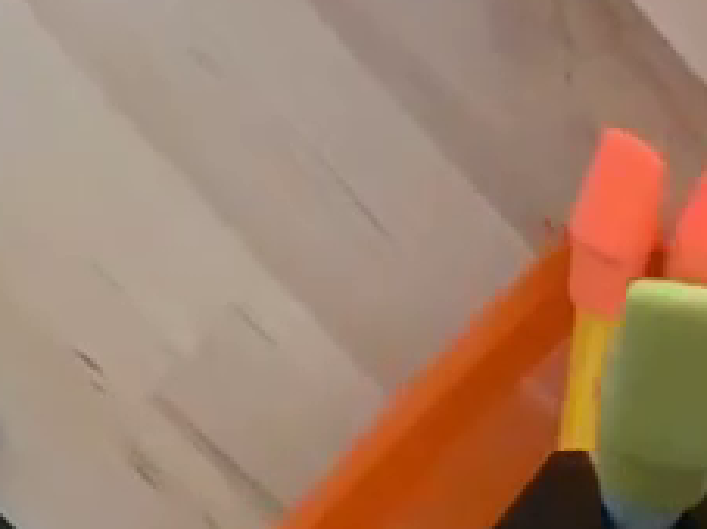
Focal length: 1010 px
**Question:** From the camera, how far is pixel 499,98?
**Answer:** 19 cm

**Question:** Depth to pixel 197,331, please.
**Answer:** 23 cm

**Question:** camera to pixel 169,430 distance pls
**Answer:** 24 cm

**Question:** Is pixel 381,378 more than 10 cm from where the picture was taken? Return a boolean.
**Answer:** True

